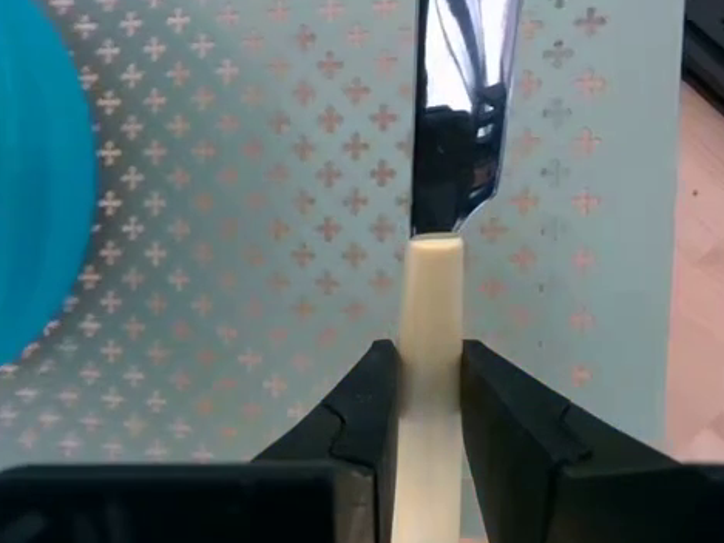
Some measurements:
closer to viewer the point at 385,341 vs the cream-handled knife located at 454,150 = point at 385,341
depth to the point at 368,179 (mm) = 142
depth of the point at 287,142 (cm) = 14.6
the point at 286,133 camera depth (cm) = 14.6
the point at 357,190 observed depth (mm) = 143
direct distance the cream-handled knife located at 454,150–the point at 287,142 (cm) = 4.8
